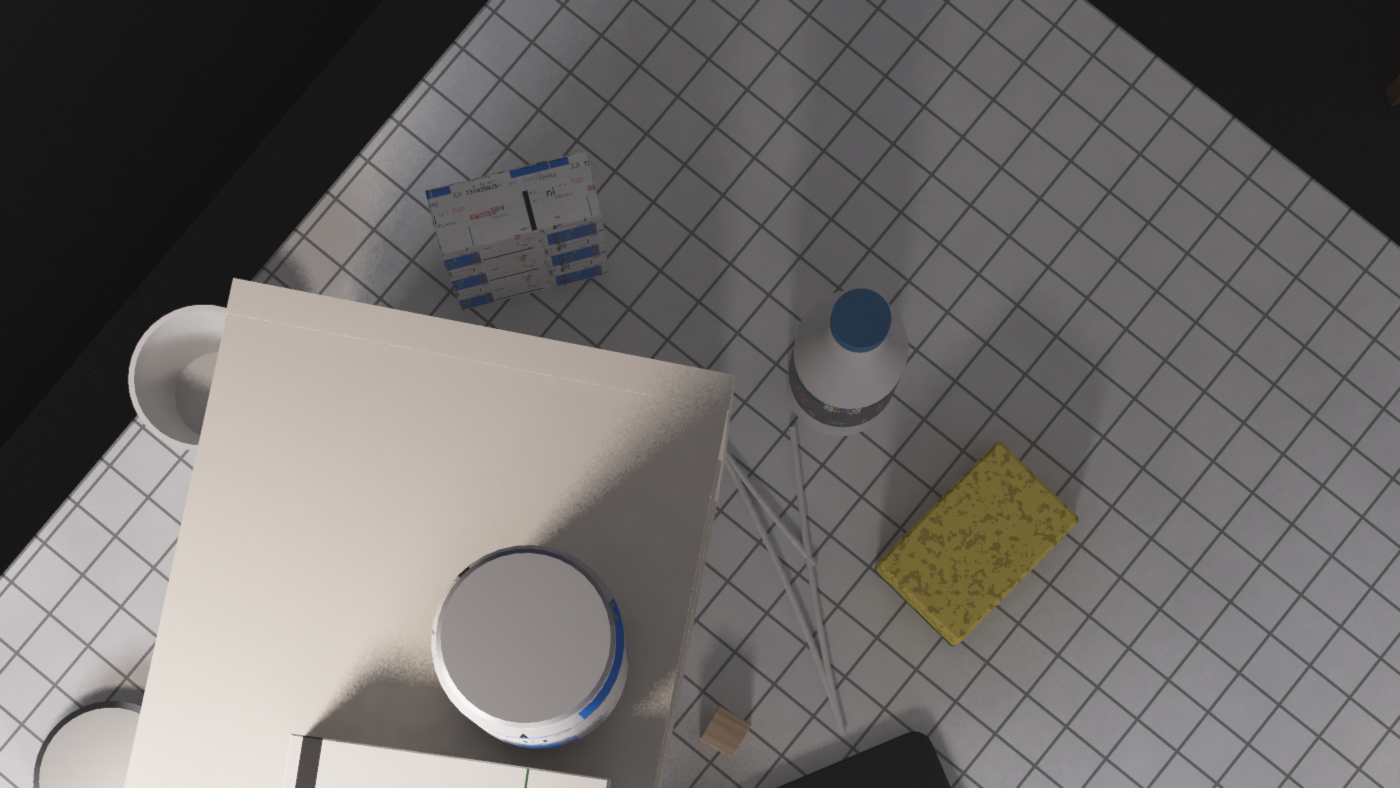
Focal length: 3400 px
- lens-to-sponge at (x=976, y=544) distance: 1.9 metres.
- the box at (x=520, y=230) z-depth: 1.8 metres.
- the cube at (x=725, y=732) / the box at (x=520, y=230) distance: 0.3 metres.
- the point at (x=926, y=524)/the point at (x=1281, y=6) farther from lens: The point at (x=1281, y=6).
